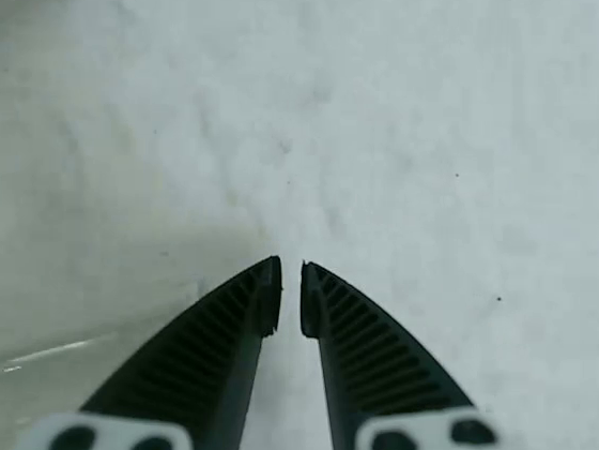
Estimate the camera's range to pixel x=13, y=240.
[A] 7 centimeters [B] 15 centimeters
B
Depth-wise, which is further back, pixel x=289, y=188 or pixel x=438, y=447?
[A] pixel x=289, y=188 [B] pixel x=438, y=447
A
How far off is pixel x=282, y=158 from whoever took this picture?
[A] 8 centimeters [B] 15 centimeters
B
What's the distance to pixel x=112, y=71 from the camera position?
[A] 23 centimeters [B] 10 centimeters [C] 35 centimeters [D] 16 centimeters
D
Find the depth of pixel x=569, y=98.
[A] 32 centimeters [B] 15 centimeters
B
